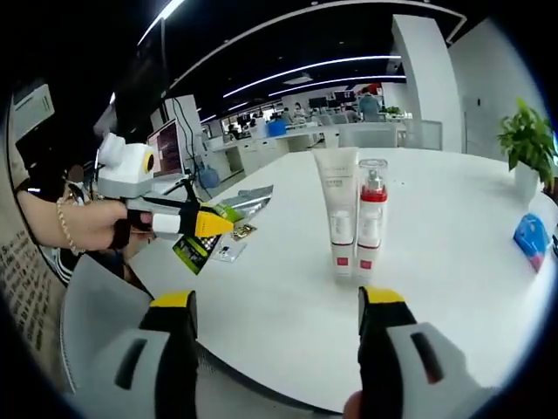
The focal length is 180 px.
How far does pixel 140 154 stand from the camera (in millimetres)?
160

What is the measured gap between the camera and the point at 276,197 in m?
0.601

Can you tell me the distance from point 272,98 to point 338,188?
5.848 meters

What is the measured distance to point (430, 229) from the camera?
28.4 centimetres

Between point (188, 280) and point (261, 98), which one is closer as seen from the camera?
point (188, 280)

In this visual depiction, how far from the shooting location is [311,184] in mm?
634

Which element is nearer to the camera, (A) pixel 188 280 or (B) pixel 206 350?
(B) pixel 206 350

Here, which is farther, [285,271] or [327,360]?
[285,271]

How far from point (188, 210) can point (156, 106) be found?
0.545 metres

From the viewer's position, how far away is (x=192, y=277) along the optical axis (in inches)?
13.28

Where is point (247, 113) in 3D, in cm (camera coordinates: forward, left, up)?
(507.1, 93.1, 293.1)

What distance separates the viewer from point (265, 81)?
168.76 inches

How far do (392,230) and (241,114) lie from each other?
5.710 metres

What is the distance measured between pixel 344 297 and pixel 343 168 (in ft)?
0.593

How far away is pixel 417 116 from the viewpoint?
1.763 metres

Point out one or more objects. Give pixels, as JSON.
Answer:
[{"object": "white tube", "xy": [338, 209]}, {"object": "white round table", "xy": [436, 271]}]

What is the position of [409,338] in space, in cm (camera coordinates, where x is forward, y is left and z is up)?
(4.6, -5.5, -5.3)

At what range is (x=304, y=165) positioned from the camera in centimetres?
88.7
